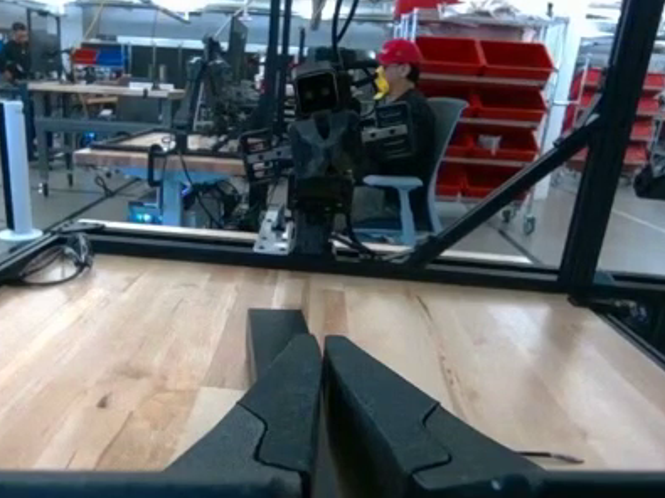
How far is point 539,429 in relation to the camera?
0.440m

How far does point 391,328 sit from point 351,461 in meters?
0.526

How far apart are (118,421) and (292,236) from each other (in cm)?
43.8

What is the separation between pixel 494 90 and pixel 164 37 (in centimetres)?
236.8

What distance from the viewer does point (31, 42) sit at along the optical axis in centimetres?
389.9

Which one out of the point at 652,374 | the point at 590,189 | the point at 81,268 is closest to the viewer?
the point at 652,374

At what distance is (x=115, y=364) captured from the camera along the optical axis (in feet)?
1.538

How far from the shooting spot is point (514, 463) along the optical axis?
0.060 metres

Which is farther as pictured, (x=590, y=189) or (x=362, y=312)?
(x=590, y=189)

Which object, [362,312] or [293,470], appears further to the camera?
[362,312]

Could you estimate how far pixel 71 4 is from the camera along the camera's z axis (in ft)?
12.751

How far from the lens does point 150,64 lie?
3.684 m

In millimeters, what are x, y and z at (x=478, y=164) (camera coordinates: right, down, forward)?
(733, -430, 2879)

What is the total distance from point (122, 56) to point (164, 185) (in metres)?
2.375

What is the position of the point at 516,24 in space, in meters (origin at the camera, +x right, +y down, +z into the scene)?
(1.023, -1.267, 3.235)

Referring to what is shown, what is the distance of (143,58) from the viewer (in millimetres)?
3757

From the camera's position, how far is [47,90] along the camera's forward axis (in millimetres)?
3427

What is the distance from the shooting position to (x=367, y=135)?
0.593 m

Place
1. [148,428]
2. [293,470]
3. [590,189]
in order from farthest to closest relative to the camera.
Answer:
[590,189] > [148,428] > [293,470]

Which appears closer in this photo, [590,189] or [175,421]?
[175,421]

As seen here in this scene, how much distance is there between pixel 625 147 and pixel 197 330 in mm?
573

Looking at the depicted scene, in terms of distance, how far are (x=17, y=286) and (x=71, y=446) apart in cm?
33.4

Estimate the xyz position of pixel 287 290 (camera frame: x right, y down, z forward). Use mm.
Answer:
(-59, 52, 686)
